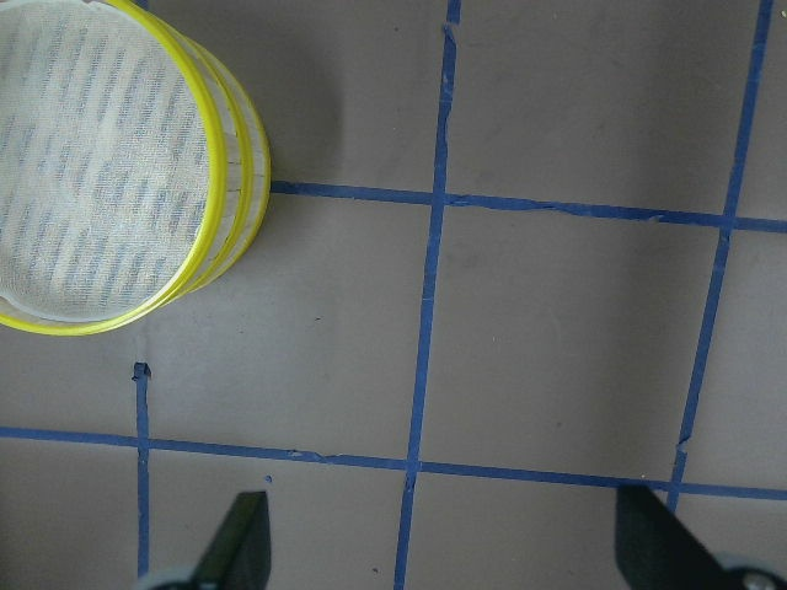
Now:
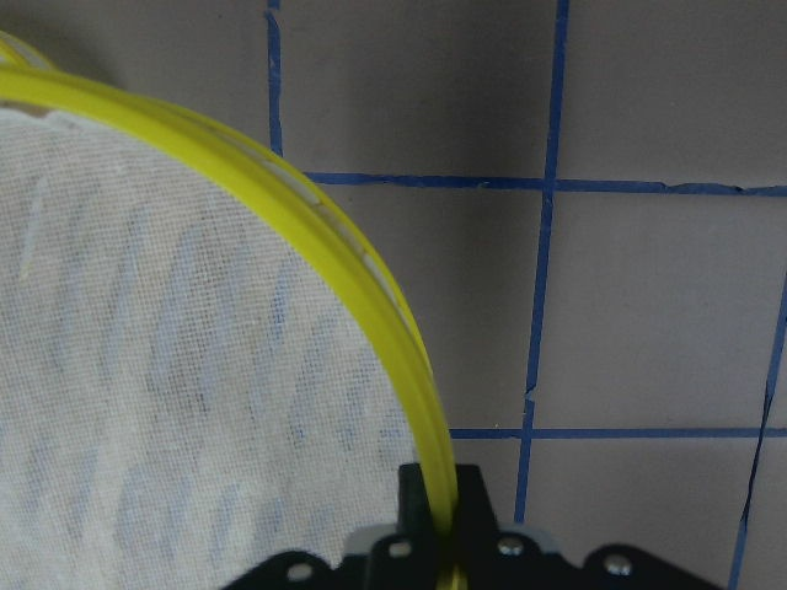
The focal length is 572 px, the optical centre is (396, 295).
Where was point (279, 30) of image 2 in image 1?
[457, 45]
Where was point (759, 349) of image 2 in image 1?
out of view
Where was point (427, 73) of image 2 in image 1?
[608, 96]
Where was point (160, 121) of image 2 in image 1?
moved
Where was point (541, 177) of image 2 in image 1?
[720, 214]
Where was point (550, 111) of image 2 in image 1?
[737, 143]
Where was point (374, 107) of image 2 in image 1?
[548, 130]
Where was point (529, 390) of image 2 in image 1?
[683, 441]
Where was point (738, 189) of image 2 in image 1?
out of view
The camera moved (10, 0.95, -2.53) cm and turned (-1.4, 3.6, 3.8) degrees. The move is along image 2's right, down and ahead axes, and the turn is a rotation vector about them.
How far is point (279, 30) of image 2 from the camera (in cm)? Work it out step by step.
In image 1: (457, 45)
Lens distortion: small
With the camera's turn undone = (457, 45) rotated by (1.4, -3.6, -3.8) degrees = (404, 27)
Disparity in x = 404 - 279 = 125 px
Pixels from centre = 404 - 396 = 8 px
Depth = (focal length * move right - pixels from centre * move ahead) / disparity = (572 * 10 - 8 * (-2.53)) / 125 = (5720 - (-20.24)) / 125 = 5740.24 / 125 = 45.9 cm
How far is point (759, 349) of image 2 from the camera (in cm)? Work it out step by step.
In image 1: out of view, so can't triangulate
Estimated depth: about 54.6 cm
